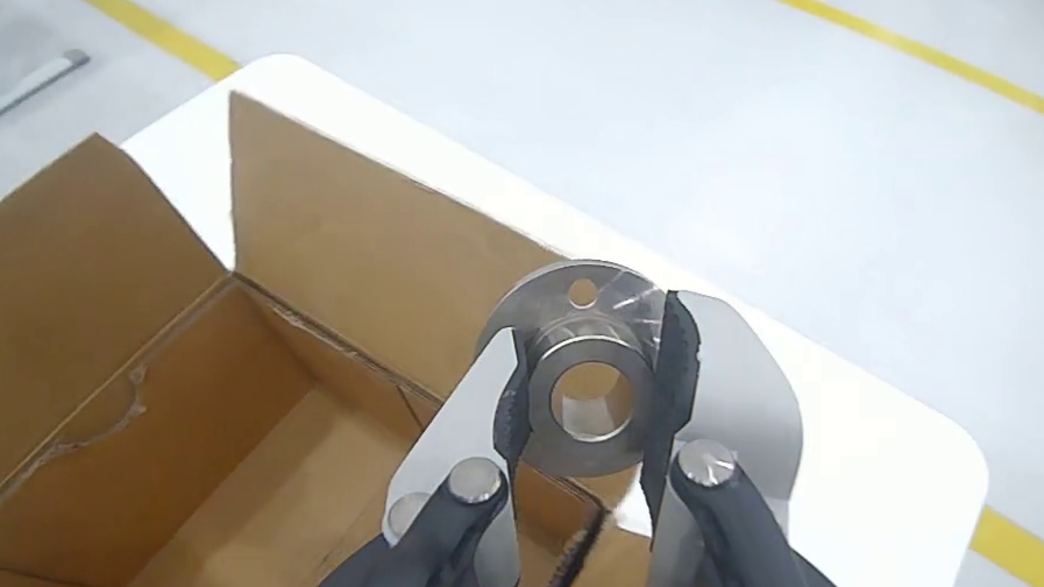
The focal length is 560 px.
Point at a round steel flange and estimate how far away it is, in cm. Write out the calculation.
Position in the image: (583, 323)
Edge pixels: (553, 473), (578, 260)
Size in pixels = √((578 − 553)² + (473 − 260)²) = 214 px
Real size ≈ 5.0 cm
Distance from the camera = focal length × real size / size in pixels = 560 × 5.0 / 214 = 13.1 cm
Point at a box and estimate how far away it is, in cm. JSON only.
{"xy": [128, 446], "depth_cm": 35.9}
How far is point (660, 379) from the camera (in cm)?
12.2
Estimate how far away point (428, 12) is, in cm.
182.7
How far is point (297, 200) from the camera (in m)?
0.328
